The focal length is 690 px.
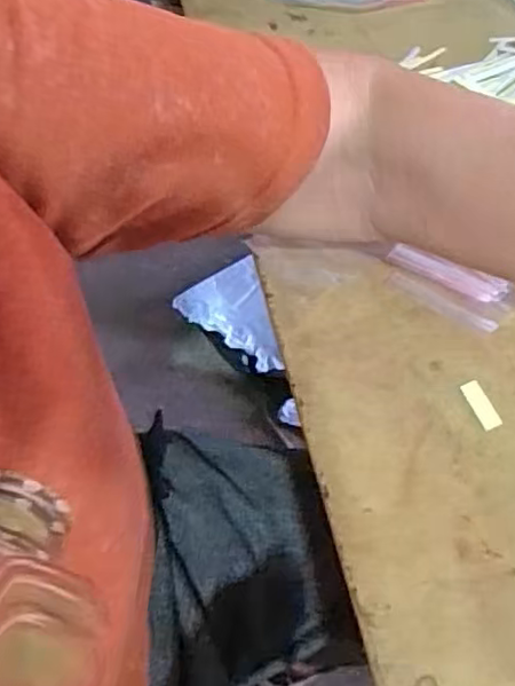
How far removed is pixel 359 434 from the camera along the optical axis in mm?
367

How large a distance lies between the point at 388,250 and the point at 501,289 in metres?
0.075

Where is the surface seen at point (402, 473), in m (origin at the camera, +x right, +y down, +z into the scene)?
(0.074, 0.063, 0.351)

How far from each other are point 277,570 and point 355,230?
0.356m

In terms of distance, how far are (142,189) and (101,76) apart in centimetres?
4.6

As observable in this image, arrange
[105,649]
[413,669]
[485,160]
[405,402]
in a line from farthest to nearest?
[405,402], [105,649], [413,669], [485,160]

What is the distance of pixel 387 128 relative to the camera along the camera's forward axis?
0.279 metres

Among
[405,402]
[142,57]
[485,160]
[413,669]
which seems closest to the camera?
[142,57]

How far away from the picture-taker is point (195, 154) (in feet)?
0.836

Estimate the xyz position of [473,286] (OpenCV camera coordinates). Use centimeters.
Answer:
(13.0, -3.4, 39.9)

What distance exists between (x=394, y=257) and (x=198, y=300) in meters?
0.900

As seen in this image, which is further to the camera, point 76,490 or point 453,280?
point 453,280

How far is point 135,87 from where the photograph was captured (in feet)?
0.765

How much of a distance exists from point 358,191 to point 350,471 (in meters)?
0.140

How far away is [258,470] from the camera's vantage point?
572mm

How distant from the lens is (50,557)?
312 mm

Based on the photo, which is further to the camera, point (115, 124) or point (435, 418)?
point (435, 418)

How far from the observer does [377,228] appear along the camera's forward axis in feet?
1.041

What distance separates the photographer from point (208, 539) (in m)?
0.528

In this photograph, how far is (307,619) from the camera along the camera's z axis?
57.9 centimetres

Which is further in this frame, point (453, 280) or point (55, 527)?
point (453, 280)

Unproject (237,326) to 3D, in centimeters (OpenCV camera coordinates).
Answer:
(-2.8, -3.7, 128.5)

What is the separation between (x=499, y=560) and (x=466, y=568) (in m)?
0.016
